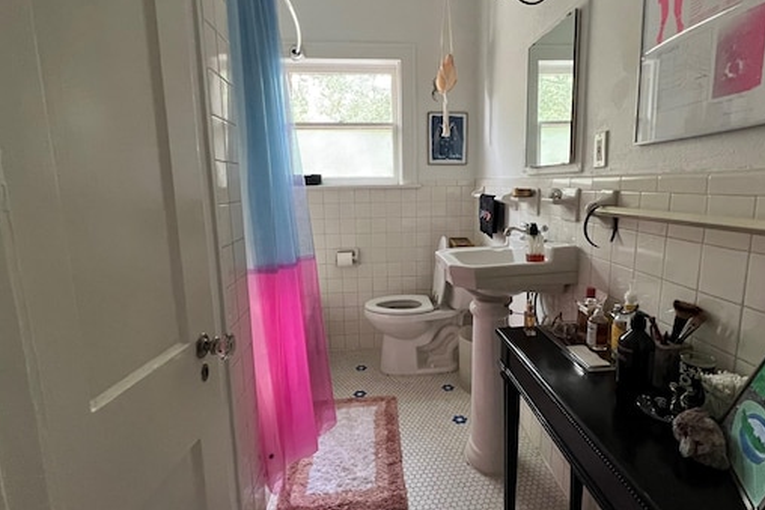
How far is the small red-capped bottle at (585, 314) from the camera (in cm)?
124.1
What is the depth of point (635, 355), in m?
0.910
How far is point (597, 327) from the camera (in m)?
1.153
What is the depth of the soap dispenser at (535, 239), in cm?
156.3
